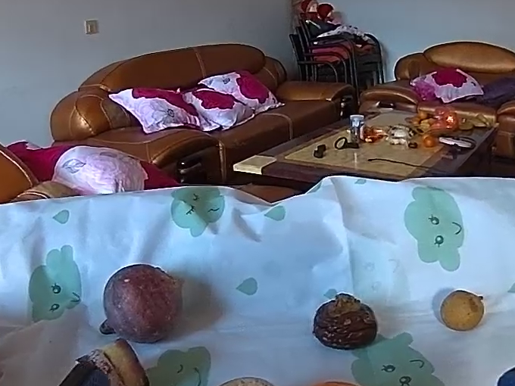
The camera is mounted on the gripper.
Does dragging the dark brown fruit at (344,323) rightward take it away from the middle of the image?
yes
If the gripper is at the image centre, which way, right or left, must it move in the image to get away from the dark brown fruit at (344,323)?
left
